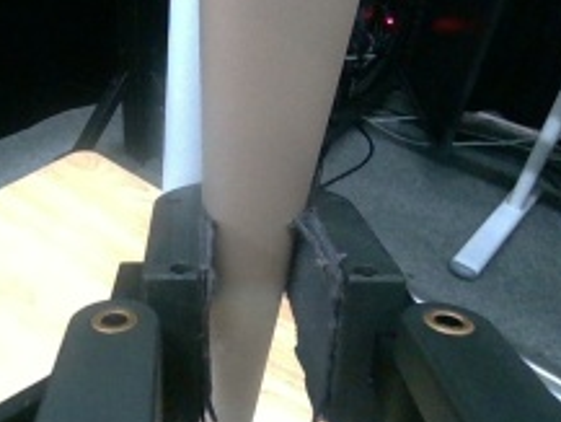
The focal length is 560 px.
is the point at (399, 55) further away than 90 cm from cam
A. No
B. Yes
B. Yes
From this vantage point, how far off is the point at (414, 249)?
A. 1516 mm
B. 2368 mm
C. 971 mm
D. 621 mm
A. 1516 mm
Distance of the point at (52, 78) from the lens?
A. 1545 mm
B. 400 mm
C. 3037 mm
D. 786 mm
A. 1545 mm
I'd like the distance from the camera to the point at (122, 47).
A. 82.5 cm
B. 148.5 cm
B. 148.5 cm
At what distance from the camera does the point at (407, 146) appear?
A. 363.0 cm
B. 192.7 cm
B. 192.7 cm
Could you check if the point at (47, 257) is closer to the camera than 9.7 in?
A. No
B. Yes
A. No
